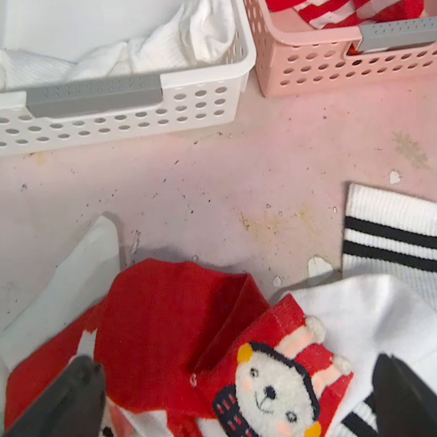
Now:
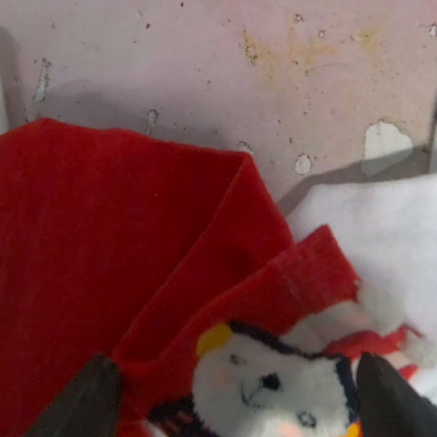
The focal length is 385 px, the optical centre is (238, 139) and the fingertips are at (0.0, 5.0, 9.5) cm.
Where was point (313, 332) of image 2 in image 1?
[292, 347]
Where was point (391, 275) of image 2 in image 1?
[329, 334]
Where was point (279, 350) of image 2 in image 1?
[275, 358]
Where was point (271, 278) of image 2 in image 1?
[268, 318]
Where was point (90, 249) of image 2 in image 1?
[180, 318]
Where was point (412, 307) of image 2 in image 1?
[342, 351]
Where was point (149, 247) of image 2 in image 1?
[207, 318]
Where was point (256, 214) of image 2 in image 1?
[257, 303]
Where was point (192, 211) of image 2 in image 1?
[225, 301]
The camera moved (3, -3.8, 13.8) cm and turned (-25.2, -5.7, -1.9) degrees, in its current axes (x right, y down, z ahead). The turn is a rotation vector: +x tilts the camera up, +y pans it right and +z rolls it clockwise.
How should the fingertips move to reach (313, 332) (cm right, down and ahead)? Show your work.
Match in image 1: (292, 347)
Lens distortion: small, but non-square pixels can throw off triangulation
Estimated depth: about 9.7 cm
Right of the camera: about 1.9 cm
Down from the camera: about 4.5 cm
Offset = (right, down, depth) - fingertips = (1.9, 4.5, 9.7) - (0.0, 5.0, 9.5) = (1.9, -0.5, 0.2) cm
Between the fingers? yes
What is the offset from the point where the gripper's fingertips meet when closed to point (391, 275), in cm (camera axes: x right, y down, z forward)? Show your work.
Match in image 1: (329, 334)
Lens distortion: small, but non-square pixels can throw off triangulation
Estimated depth: about 13.6 cm
Right of the camera: about 5.4 cm
Down from the camera: about 4.5 cm
Offset = (right, down, depth) - fingertips = (5.4, 4.5, 13.6) - (0.0, 5.0, 9.5) = (5.4, -0.5, 4.1) cm
Between the fingers? no
